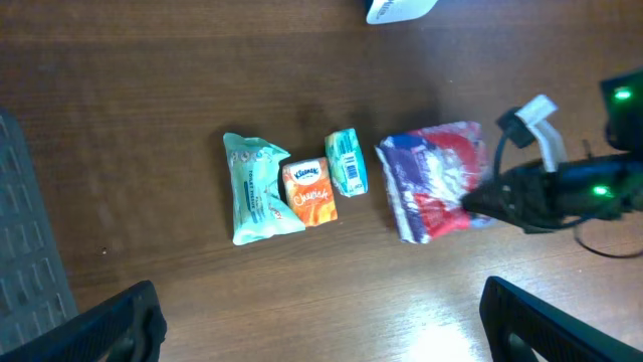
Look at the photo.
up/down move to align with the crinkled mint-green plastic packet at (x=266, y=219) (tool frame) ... 12.2 cm down
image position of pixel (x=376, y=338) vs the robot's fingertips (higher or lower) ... lower
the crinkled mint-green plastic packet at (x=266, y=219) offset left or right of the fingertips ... 6.1 cm to the left
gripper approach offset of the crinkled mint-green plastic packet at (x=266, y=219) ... 23.1 cm
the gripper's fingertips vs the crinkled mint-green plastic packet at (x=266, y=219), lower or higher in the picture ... lower
